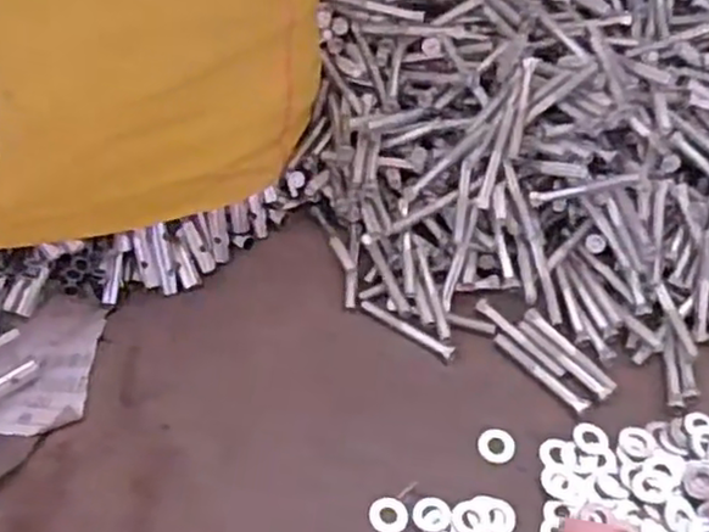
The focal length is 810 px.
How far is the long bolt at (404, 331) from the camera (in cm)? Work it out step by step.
Edges: (361, 300), (454, 357)
True span ≈ 5.6 cm
Span in pixels = √((454 − 361)² + (357 − 300)²) = 109 px
Distance from the camera = focal length × true span / span in pixels = 810 × 5.6 / 109 = 41.6 cm
